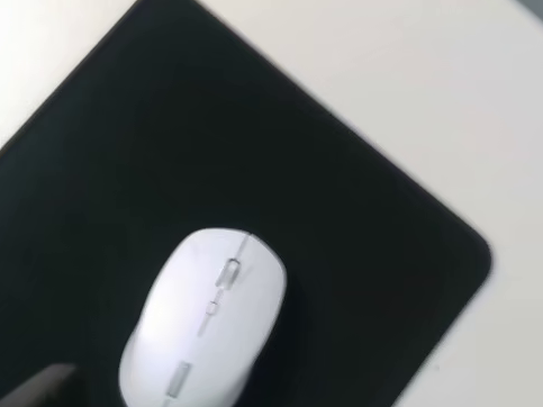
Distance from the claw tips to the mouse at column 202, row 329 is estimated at 203 mm.
